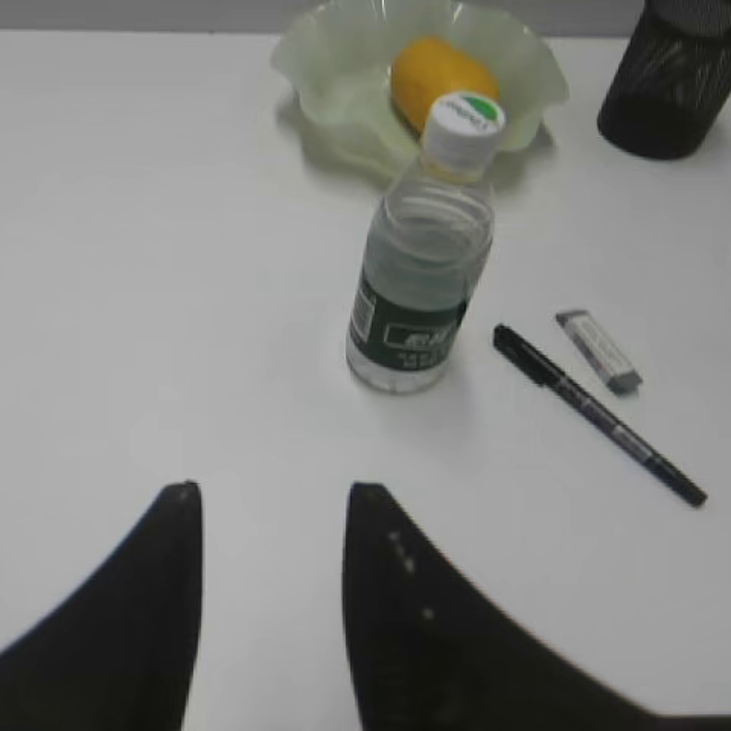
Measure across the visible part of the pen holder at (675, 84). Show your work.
Actual span ≈ 7.4 cm
Edge pixels: (625, 52), (729, 95)
Apparent span = √((729 − 625)² + (95 − 52)²) = 113 px
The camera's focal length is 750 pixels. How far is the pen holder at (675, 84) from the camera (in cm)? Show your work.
Depth = focal length × actual span ÷ apparent span = 750 × 7.4 ÷ 113 = 49.1 cm
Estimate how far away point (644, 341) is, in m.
0.436
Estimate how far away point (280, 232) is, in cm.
49.3
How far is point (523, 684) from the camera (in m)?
0.067
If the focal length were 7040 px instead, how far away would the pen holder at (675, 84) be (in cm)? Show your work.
Depth = focal length × actual span ÷ apparent span = 7040 × 7.4 ÷ 113 = 461.0 cm
